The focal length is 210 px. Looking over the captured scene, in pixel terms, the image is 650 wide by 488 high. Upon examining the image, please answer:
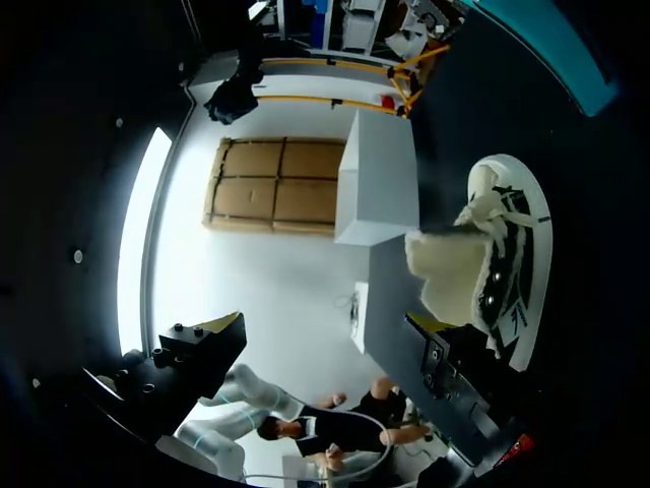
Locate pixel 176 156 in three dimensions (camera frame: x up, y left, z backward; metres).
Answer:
(0.852, 1.503, -1.657)

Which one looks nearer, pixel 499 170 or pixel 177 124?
pixel 499 170

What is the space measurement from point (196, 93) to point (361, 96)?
1.72 metres

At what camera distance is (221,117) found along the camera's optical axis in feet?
4.17

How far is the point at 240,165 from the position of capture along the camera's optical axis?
159.5cm

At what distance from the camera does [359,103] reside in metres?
1.29

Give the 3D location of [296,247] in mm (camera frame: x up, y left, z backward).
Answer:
(-48, 224, -1602)

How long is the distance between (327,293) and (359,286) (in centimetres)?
25.2

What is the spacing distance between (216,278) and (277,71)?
193.5 cm

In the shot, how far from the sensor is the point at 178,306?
1.46 meters

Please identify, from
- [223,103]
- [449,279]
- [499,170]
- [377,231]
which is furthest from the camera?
[223,103]

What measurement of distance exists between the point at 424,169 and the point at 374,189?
12.0 centimetres

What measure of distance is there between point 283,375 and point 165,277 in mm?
1318

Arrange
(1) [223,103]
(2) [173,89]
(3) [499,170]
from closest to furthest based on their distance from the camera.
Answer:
1. (3) [499,170]
2. (1) [223,103]
3. (2) [173,89]

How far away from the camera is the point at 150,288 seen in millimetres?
1464

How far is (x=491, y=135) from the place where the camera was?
0.20m

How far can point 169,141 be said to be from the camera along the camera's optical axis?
4.400ft

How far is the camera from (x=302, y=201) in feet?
5.09

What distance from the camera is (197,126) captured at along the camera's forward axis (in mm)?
1714

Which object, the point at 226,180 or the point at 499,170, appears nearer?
the point at 499,170

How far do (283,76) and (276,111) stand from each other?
369 mm

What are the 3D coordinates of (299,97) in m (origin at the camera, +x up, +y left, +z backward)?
(0.995, 0.186, -1.246)

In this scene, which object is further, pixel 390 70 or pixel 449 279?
pixel 390 70
